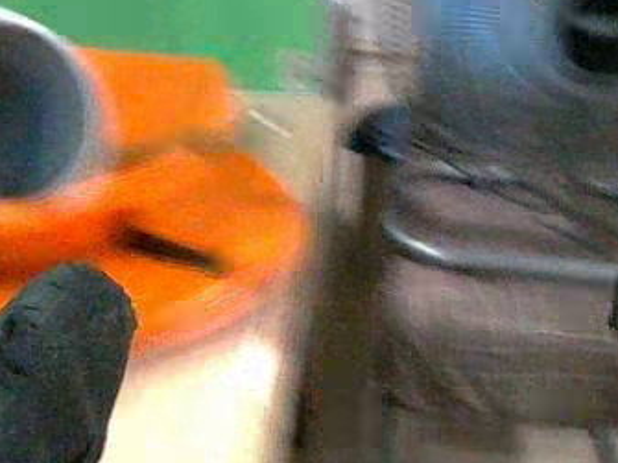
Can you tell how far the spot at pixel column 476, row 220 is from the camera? 33.4 in
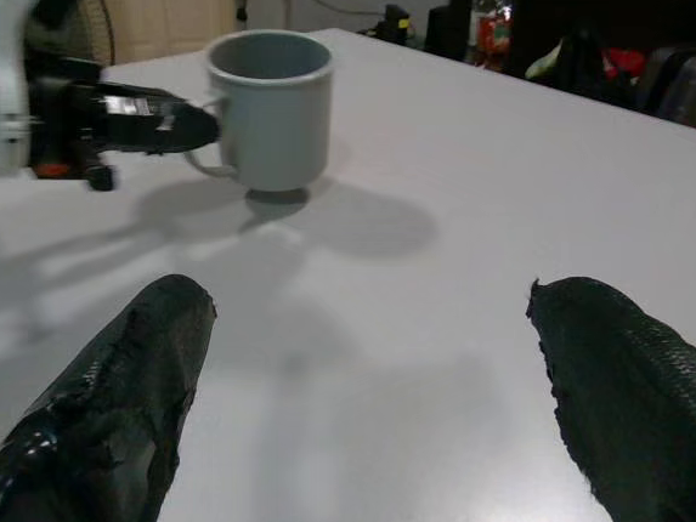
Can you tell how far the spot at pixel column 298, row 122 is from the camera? 12.5 in
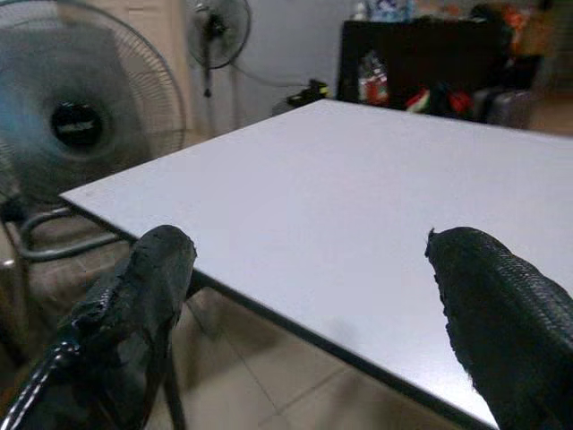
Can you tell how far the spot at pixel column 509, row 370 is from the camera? 2.7 in
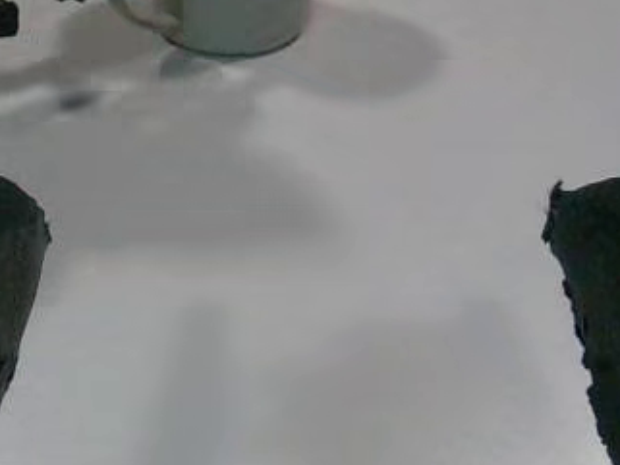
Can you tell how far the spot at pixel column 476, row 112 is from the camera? 13.2 in
